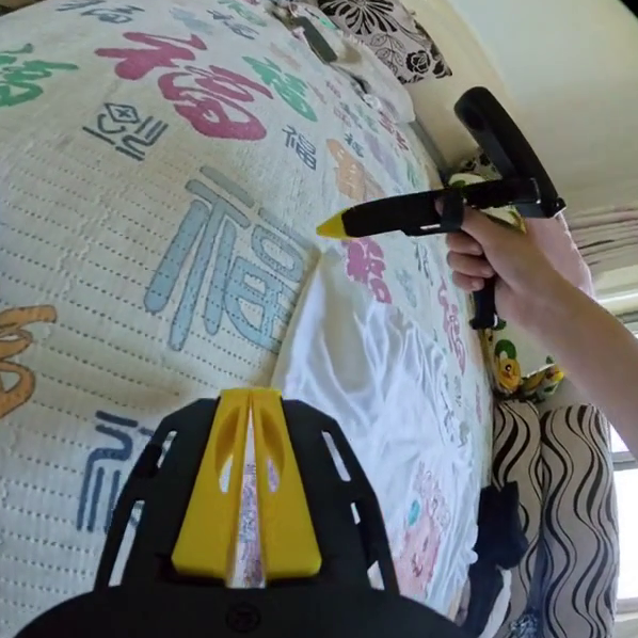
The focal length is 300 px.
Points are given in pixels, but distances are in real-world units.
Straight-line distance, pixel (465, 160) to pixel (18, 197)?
190.7cm
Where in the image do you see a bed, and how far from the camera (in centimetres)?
(89, 213), 14.2cm
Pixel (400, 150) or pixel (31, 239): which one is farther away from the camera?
Pixel (400, 150)
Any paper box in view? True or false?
False
